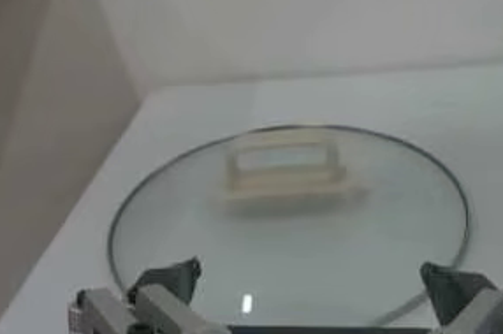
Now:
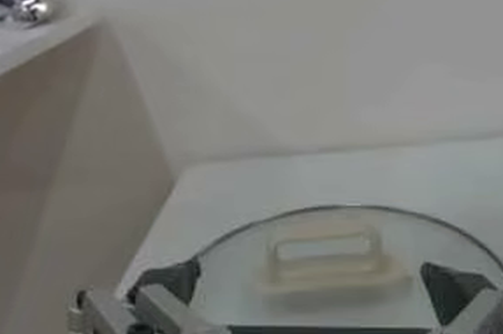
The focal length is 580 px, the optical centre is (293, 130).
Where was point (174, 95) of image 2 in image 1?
[140, 17]
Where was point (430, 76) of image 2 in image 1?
[395, 3]
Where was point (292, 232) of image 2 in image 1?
[251, 142]
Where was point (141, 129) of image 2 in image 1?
[106, 51]
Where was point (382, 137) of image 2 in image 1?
[347, 64]
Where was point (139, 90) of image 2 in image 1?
[104, 11]
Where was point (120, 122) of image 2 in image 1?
[85, 44]
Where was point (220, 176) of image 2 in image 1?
[186, 99]
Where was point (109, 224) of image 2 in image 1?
[76, 147]
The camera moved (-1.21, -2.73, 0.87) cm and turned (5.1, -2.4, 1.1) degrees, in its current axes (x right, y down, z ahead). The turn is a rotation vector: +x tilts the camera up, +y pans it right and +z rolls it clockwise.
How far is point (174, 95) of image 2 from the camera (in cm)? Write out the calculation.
Same point in image 1: (140, 17)
Lens distortion: small
Without the rotation = (140, 17) rotated by (-5.1, 2.4, -1.1) degrees = (166, 73)
Disparity in y = 73 − 95 = -22 px
Pixels from centre = 73 − 130 = -57 px
Depth = (focal length × move down − pixels from centre × move ahead) ÷ disparity = (580 × (-2.73) − (-57) × 0.87) ÷ (-22) = (-1583.4 − (-49.59)) ÷ (-22) = -1533.81 ÷ (-22) = 69.7 cm
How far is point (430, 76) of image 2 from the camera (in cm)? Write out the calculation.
Same point in image 1: (395, 3)
Lens distortion: small
Without the rotation = (395, 3) rotated by (-5.1, 2.4, -1.1) degrees = (417, 53)
Disparity in y = 53 − 76 = -23 px
Pixels from centre = 53 − 130 = -77 px
Depth = (focal length × move down − pixels from centre × move ahead) ÷ disparity = (580 × (-2.73) − (-77) × 0.87) ÷ (-23) = (-1583.4 − (-66.99)) ÷ (-23) = -1516.41 ÷ (-23) = 65.9 cm
